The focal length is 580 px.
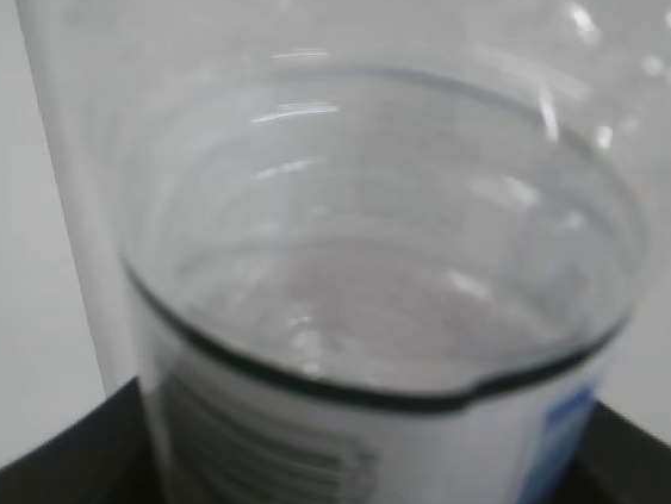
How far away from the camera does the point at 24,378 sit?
407mm

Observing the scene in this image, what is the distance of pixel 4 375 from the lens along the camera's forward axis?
40.7 cm

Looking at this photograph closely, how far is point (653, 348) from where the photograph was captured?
0.318 m

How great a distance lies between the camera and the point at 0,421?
402 mm

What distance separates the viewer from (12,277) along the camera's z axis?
0.402m

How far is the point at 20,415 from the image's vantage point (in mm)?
408

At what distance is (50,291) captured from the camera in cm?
40.3

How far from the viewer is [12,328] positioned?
404mm
